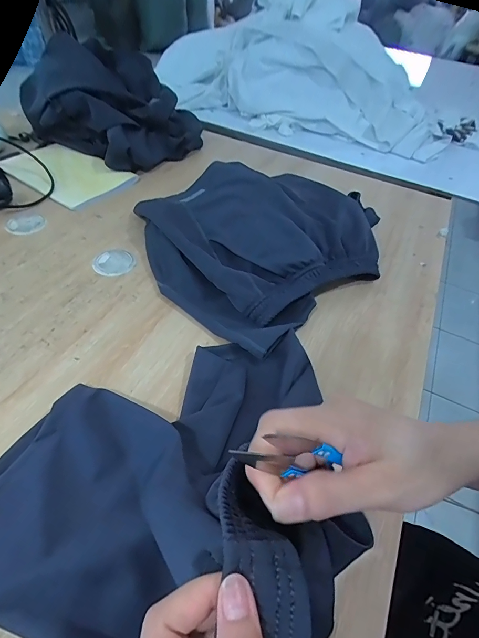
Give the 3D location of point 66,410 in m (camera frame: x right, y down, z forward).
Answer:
(-0.185, 0.098, 0.368)

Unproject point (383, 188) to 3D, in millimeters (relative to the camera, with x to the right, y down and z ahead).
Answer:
(351, -319, 839)

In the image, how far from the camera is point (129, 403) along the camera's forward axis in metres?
0.377

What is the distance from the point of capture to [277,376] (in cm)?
42.8

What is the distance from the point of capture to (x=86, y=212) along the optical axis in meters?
0.654

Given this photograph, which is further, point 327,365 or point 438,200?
point 438,200

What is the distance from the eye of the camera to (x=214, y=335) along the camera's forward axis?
47.6 cm

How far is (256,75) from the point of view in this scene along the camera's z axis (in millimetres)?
1037

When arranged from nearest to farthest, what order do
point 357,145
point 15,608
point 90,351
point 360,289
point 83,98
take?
point 15,608 < point 90,351 < point 360,289 < point 83,98 < point 357,145

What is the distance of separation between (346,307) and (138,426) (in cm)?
35.1

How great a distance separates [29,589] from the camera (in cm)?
26.3

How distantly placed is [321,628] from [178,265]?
0.442 metres

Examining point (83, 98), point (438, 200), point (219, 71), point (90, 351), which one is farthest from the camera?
point (219, 71)

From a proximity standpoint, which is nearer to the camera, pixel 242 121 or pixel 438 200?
pixel 438 200

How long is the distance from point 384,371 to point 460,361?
1319 mm

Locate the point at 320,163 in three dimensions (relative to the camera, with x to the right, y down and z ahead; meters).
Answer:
(0.218, -0.418, 0.924)

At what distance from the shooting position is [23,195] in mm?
650

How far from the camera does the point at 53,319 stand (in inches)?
18.74

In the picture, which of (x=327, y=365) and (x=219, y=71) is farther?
(x=219, y=71)

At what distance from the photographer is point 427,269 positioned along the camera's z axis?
623mm

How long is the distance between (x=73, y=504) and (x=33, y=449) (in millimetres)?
74

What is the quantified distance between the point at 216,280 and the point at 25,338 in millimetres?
265

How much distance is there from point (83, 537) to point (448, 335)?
5.709ft
